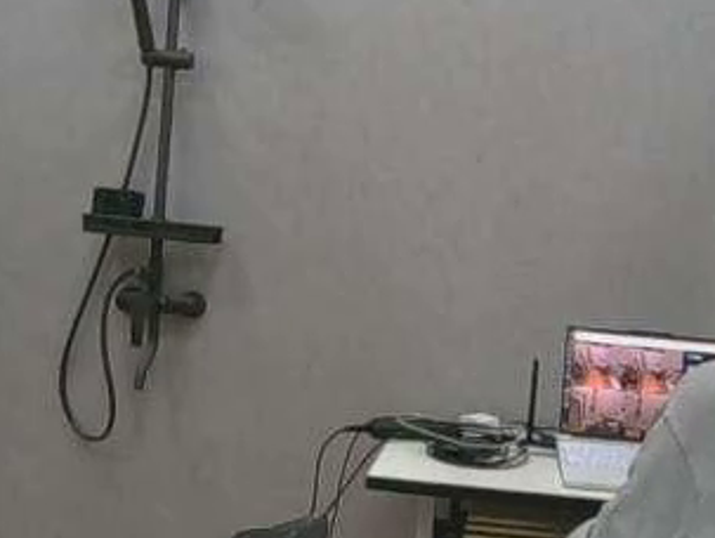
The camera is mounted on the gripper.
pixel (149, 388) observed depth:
7.1 ft.
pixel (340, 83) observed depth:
6.8 ft.
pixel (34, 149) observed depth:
7.2 ft.
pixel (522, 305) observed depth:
6.6 ft.
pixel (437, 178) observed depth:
6.7 ft.
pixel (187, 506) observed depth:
7.1 ft.
